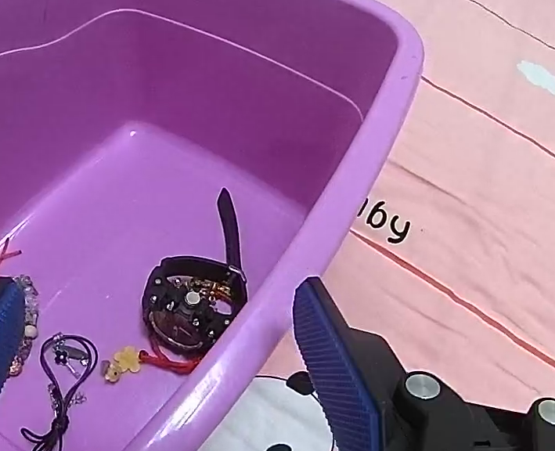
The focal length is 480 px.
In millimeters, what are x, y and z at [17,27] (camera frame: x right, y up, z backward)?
(-167, 131, -263)

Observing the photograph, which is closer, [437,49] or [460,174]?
[460,174]

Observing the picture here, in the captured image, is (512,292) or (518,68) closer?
(512,292)

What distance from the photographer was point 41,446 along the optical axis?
0.263 m

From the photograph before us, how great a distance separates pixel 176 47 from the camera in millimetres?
342

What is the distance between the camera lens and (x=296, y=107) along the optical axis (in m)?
0.327

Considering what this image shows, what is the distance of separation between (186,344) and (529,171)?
0.388m

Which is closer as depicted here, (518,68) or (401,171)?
(401,171)

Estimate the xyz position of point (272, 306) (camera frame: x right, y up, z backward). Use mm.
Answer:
(-1, -25, -148)

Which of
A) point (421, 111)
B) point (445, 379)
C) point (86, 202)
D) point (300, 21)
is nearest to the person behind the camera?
point (300, 21)

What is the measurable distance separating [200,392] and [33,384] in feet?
0.713

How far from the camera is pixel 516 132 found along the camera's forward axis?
0.493 m

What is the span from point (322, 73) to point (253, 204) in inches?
5.15

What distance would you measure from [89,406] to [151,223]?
0.150 metres

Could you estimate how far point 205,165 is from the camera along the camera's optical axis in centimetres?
40.3

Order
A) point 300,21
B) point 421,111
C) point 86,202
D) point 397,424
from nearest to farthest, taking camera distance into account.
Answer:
point 397,424
point 300,21
point 86,202
point 421,111

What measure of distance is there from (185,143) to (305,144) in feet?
0.395

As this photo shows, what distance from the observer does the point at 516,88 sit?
0.536m

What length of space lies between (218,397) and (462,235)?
0.326m

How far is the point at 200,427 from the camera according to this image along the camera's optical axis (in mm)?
125

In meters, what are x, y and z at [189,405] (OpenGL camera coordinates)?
(-0.022, -0.051, -0.127)

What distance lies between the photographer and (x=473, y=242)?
399 millimetres

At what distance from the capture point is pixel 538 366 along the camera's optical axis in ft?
1.130
